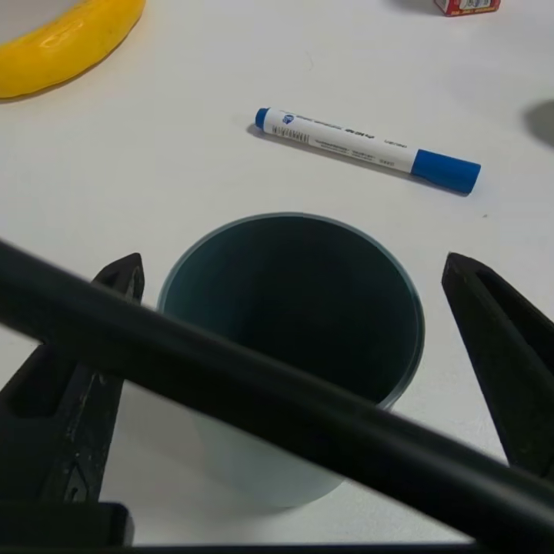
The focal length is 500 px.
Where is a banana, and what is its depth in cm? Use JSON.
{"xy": [47, 50], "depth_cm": 35.0}
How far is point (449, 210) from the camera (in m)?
0.29
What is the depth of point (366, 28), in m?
0.41
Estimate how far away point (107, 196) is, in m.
0.31
